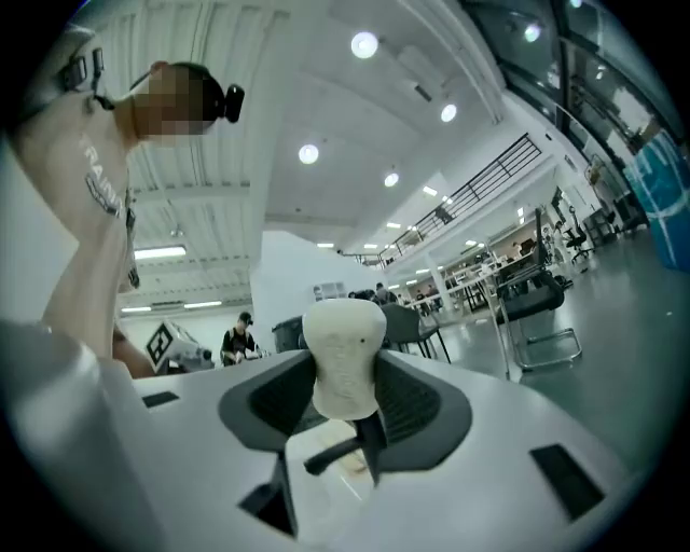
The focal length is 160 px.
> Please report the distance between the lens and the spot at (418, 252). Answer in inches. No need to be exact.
Roughly 232 inches.
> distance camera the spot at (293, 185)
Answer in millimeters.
I'd say 5306 millimeters.
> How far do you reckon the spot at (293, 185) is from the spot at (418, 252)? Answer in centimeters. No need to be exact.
Looks like 526 centimeters.
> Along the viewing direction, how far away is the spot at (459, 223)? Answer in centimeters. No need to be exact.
Roughly 467 centimeters.
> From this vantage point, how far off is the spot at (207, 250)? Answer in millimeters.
Around 2539 millimeters.
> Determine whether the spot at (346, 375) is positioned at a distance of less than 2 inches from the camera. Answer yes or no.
no
